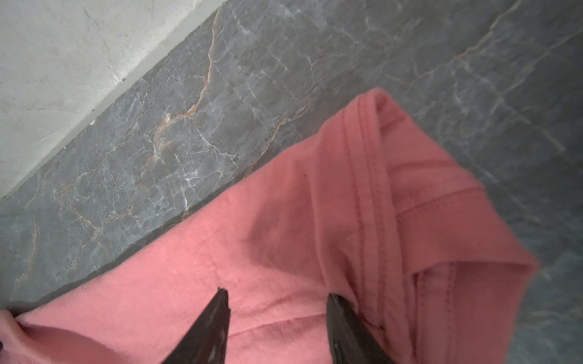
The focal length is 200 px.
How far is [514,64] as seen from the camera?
0.071 metres

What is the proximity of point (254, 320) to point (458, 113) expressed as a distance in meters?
0.133

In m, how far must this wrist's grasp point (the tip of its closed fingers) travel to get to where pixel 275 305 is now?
0.019

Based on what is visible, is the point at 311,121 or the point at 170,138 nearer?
the point at 311,121

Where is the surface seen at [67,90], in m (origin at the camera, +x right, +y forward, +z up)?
(-0.207, 0.200, 0.084)

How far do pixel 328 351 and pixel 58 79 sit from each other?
11.44 inches

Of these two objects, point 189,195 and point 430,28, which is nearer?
point 430,28

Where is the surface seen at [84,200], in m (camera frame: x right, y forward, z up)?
(-0.196, 0.206, -0.018)

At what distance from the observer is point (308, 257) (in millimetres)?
100

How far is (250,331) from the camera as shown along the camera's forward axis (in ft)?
0.381

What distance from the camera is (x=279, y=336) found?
0.358ft

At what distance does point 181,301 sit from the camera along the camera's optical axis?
137 millimetres

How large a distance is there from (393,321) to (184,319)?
5.02 inches

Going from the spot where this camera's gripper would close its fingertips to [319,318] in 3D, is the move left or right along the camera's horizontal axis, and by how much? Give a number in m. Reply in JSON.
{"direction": "right", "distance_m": 0.021}

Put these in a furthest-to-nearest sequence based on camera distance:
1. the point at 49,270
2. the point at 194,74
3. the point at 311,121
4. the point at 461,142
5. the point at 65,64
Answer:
the point at 49,270 → the point at 65,64 → the point at 194,74 → the point at 311,121 → the point at 461,142

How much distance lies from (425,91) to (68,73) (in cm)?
27.2

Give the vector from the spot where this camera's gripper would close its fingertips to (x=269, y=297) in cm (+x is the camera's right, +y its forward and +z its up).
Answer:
(-0.5, 1.6, -0.8)

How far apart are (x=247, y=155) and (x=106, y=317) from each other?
0.181 metres

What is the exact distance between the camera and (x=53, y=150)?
243 mm

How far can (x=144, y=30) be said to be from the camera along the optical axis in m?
0.164

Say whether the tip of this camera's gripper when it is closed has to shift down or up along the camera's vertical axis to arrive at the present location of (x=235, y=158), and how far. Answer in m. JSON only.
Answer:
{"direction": "up", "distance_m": 0.064}

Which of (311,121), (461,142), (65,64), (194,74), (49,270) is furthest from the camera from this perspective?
(49,270)

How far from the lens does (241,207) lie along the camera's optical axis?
0.377 ft

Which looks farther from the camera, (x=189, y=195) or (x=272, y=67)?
(x=189, y=195)

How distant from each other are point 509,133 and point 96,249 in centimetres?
29.7

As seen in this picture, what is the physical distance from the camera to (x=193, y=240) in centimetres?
13.0

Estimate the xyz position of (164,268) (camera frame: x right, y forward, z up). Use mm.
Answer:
(-80, 142, -56)
